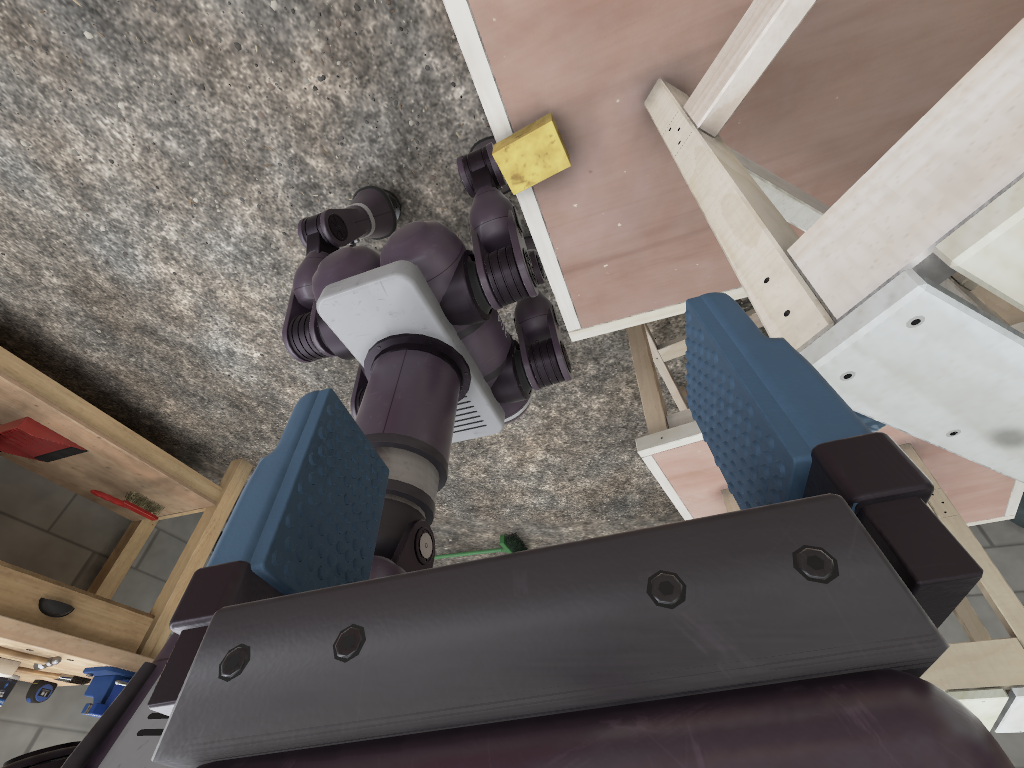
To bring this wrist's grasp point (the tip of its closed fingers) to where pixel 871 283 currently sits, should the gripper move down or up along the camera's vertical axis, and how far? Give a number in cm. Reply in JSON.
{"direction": "up", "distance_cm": 4.3}

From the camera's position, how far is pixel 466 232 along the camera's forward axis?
50.91 inches

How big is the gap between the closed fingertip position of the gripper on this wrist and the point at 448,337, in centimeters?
67.6

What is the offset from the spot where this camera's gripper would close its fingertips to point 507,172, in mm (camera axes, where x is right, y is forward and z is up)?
(-6, 368, 234)

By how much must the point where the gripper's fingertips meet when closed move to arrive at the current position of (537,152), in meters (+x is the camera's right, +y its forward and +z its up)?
(0.025, 0.353, 0.248)

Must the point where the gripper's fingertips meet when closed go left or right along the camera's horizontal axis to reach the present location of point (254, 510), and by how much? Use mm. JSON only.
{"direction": "left", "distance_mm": 55}

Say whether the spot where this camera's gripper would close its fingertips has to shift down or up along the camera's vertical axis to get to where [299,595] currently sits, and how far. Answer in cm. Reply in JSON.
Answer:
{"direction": "down", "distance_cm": 2.9}

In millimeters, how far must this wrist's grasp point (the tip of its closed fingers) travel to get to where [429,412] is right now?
595

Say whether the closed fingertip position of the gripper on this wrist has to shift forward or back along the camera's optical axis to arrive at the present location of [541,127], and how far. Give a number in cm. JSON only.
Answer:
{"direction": "forward", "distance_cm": 33.5}

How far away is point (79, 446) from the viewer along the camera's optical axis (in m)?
1.695

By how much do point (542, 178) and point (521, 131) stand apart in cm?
5.1

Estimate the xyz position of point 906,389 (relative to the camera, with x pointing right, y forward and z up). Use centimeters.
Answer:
(17.0, 19.8, -0.2)

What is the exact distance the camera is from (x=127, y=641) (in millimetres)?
1583

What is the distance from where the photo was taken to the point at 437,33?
96.6 centimetres

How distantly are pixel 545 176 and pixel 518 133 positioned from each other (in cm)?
5.1

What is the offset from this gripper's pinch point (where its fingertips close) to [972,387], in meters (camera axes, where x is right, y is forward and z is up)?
(0.195, 0.064, 0.002)

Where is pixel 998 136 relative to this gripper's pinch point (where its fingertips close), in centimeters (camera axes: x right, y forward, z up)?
(16.4, 2.5, 8.8)

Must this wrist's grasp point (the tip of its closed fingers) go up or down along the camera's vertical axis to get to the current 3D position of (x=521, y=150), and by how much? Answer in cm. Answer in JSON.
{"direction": "up", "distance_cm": 24.9}

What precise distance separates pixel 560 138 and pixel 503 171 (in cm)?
6.8

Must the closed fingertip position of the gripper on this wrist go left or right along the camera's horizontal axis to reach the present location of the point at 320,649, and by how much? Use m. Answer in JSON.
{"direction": "left", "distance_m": 0.028}
